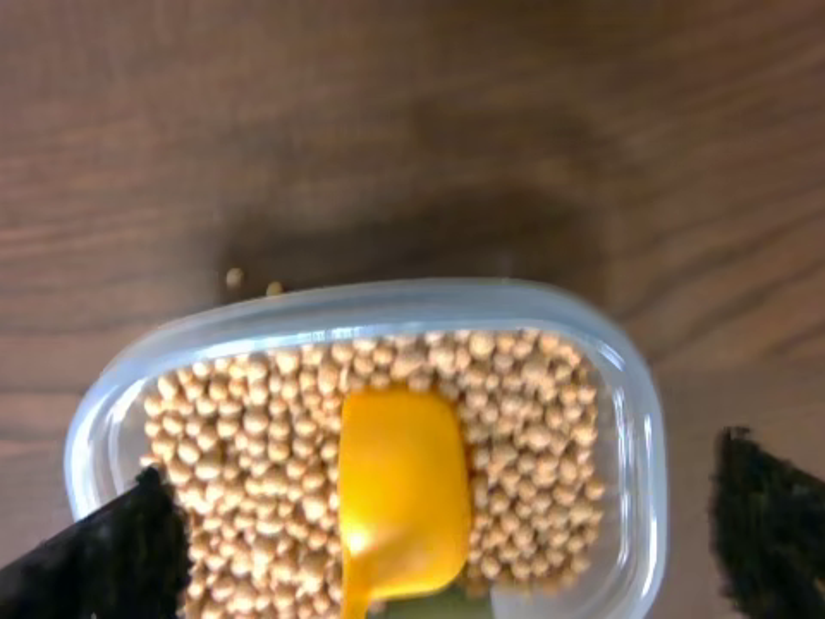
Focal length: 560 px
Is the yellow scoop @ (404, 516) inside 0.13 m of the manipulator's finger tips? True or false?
True.

